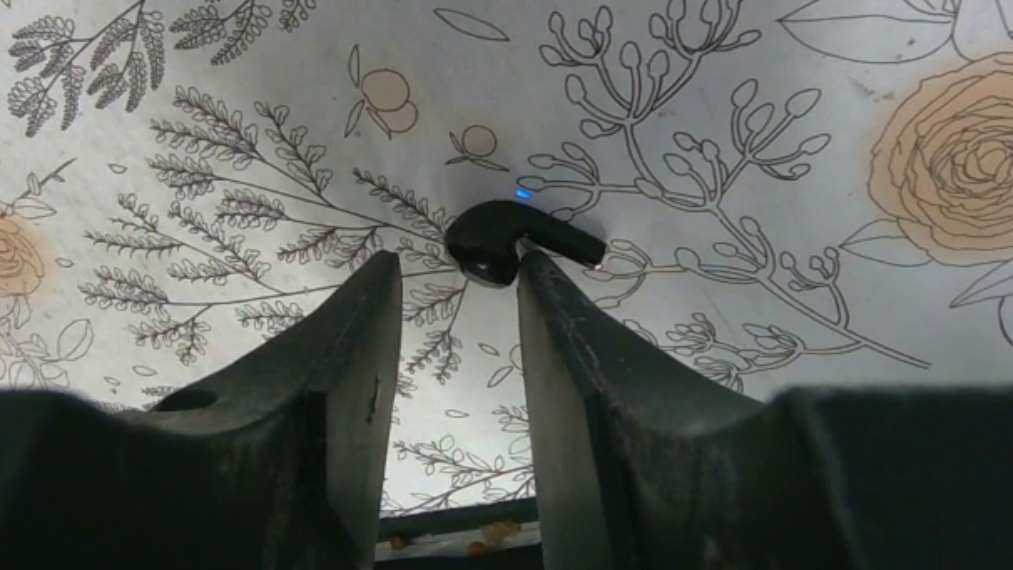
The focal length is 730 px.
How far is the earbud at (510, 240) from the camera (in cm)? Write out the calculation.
Physical span ~ 2.6 cm
Endpoints: (449, 254), (572, 227)
Apparent span = sqrt((572 - 449)**2 + (254 - 227)**2) = 126 px
Distance = focal length * physical span / apparent span = 730 * 2.6 / 126 = 15.1 cm
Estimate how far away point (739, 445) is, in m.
0.039
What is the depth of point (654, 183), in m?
0.137
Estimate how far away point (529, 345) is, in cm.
12.7
